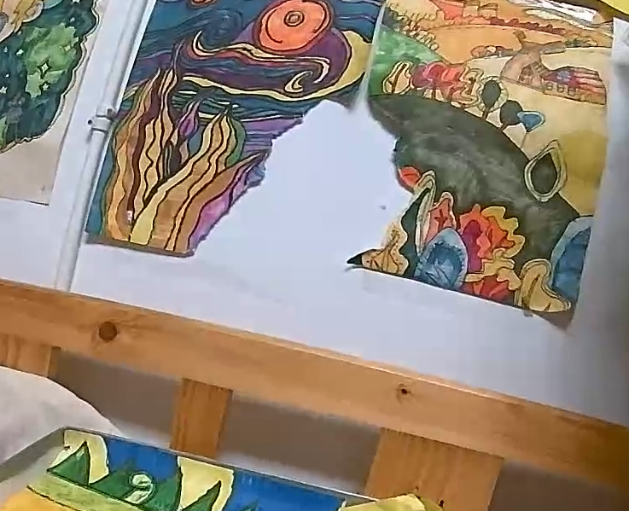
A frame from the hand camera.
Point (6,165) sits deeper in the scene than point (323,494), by 0.187 m.
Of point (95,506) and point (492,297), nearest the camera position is point (95,506).
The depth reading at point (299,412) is 0.573 m.
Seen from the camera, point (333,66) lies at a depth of 0.666 m.
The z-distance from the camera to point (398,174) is 0.648 m.
